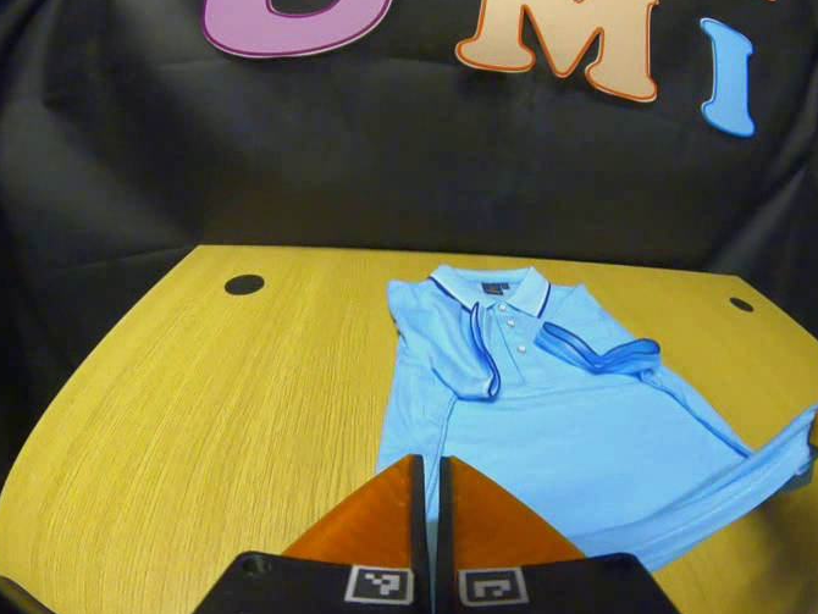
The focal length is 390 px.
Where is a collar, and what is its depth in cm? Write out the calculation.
Position in the image: (528, 293)
Opposite edges: (440, 289), (549, 292)
Size in the image = sqrt((549 - 440)^2 + (292 - 289)^2) = 109 px
Actual size: about 14.0 cm
Depth = focal length * actual size / size in the image = 390 * 14.0 / 109 = 50.1 cm
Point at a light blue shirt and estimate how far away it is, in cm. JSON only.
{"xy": [532, 393], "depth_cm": 33.3}
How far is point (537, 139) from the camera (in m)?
0.499
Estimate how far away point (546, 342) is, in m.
0.385
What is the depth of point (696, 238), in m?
0.613
